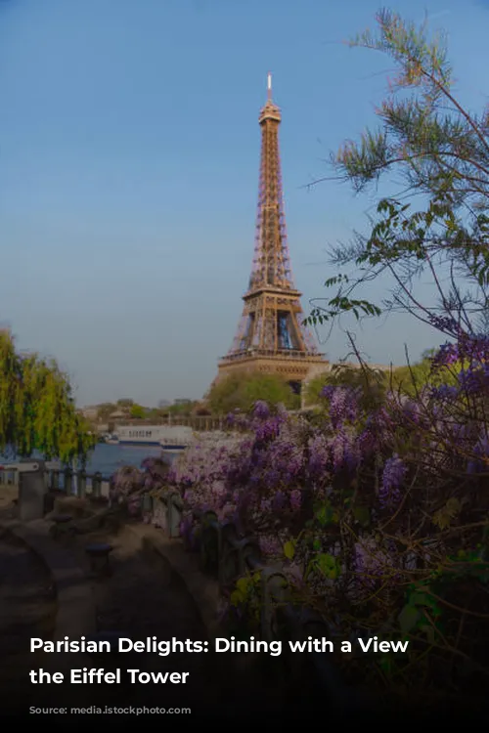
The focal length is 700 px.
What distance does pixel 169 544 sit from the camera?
8812mm

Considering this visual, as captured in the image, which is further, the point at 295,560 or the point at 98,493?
the point at 98,493

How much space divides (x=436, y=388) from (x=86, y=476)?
11.2 meters

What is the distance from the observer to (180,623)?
617 centimetres

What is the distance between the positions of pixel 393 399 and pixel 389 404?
0.20 metres

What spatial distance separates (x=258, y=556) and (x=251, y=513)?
54.3 inches

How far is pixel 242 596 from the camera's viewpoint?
4.52 meters

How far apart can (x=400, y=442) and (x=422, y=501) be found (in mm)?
516

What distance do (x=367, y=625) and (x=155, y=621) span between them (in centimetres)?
307

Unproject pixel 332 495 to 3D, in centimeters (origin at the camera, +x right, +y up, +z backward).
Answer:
(69, -101, -550)

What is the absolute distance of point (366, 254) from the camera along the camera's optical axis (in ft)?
16.5

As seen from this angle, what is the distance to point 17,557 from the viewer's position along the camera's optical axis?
9.71 metres

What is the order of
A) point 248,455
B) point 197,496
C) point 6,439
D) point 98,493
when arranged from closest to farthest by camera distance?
point 248,455 → point 197,496 → point 98,493 → point 6,439

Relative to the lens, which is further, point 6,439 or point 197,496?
point 6,439

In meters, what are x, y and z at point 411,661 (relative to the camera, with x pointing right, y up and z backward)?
(0.74, -1.31, -3.10)

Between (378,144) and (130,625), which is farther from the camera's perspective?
(130,625)

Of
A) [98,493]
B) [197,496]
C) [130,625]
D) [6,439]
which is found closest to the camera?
[130,625]

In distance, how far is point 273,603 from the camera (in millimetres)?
4141

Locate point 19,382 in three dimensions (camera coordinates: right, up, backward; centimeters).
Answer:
(-720, -52, -2231)

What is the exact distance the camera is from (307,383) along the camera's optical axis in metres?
75.8

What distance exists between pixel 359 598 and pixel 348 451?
120 cm

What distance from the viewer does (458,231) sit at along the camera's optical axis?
480 cm

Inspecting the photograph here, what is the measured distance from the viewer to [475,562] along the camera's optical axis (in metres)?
2.96
